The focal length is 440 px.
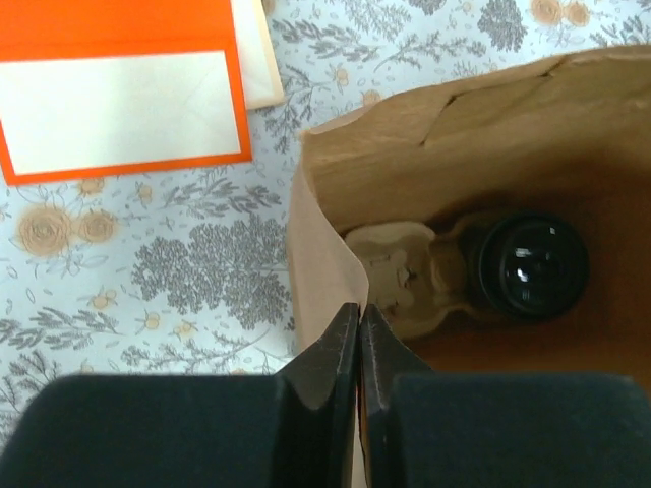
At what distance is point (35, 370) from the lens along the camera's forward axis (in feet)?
1.31

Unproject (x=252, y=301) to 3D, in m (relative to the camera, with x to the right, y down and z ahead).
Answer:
(-0.068, 0.054, 0.422)

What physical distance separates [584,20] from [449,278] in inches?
14.33

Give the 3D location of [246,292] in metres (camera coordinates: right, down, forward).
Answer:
(-0.073, 0.046, 0.422)

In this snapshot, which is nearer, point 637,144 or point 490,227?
point 637,144

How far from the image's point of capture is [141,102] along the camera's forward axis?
403 mm

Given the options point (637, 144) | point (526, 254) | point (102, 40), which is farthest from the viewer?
point (102, 40)

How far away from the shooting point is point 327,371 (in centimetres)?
8.4

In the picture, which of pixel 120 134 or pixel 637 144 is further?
pixel 120 134

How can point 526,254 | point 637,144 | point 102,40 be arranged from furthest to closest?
point 102,40 → point 526,254 → point 637,144

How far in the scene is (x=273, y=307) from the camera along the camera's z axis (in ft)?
1.39

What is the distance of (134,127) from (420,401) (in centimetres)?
43.0

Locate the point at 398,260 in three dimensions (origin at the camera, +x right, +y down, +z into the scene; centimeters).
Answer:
(6.4, 1.5, 37.7)

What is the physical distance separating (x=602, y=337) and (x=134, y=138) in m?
0.42

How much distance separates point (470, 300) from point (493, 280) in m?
0.05

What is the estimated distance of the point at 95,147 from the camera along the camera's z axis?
40.6cm

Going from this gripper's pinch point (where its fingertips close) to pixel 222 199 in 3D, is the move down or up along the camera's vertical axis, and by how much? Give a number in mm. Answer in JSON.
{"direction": "up", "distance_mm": 62}

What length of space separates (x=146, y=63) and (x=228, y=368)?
28.1cm

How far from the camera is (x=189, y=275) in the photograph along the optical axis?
41.8cm

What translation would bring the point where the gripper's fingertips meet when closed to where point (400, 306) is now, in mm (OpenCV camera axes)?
(54, 35, 234)

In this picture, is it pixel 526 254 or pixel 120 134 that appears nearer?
pixel 526 254

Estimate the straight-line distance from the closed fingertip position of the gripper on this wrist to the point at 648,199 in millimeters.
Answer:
241

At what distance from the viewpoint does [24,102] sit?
0.39m

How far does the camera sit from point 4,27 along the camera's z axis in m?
0.38

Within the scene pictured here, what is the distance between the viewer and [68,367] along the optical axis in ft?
1.32

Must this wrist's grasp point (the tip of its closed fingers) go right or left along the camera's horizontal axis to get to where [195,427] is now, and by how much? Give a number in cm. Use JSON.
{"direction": "left", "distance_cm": 2.2}

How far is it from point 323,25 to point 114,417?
47.5cm
